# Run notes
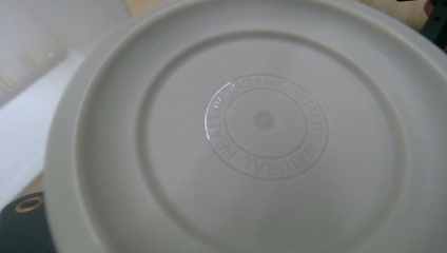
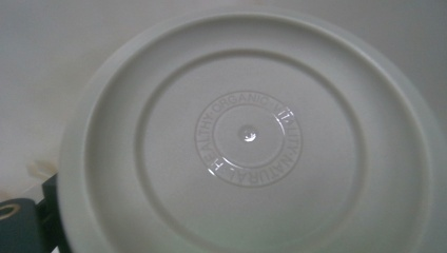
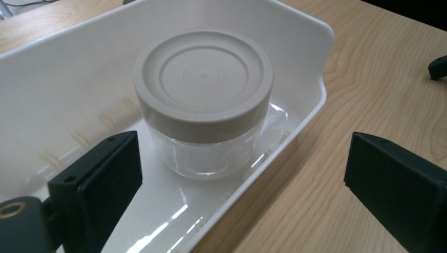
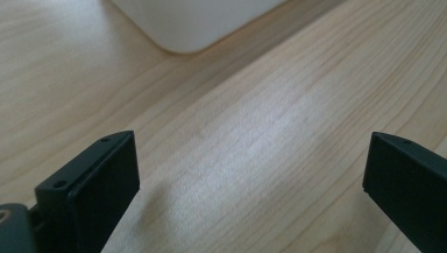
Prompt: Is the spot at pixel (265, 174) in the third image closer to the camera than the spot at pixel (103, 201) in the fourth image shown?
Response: No

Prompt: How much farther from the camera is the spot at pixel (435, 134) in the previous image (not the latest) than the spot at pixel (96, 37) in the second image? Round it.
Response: 12 centimetres

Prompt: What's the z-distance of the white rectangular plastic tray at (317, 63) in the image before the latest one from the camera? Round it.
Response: Around 17 centimetres

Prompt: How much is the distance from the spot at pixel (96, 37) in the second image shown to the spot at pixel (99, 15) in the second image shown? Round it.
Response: Around 1 centimetre

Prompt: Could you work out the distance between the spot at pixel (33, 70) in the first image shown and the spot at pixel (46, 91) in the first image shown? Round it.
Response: Around 2 centimetres

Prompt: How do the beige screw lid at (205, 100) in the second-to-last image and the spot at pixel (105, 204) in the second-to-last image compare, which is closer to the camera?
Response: The spot at pixel (105, 204) in the second-to-last image

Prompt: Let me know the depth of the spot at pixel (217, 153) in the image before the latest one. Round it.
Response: Around 15 centimetres

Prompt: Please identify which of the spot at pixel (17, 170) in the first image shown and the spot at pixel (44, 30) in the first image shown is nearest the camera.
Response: The spot at pixel (17, 170) in the first image shown

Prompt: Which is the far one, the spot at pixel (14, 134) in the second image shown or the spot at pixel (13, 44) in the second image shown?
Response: The spot at pixel (14, 134) in the second image shown

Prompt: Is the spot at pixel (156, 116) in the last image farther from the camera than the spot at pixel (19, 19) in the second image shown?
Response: Yes

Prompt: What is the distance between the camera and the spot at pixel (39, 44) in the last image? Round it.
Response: Around 16 centimetres

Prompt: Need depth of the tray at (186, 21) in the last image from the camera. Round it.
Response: Around 13 centimetres

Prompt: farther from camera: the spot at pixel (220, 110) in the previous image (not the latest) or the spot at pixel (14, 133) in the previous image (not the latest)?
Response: The spot at pixel (14, 133) in the previous image (not the latest)

